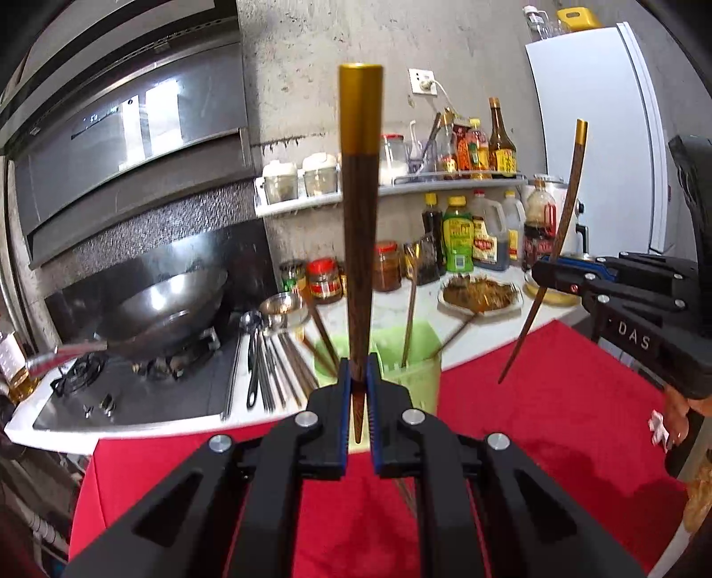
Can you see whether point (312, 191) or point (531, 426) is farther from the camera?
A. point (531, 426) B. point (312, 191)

B

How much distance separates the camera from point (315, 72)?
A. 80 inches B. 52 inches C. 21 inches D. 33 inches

C

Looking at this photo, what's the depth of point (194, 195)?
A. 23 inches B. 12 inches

A

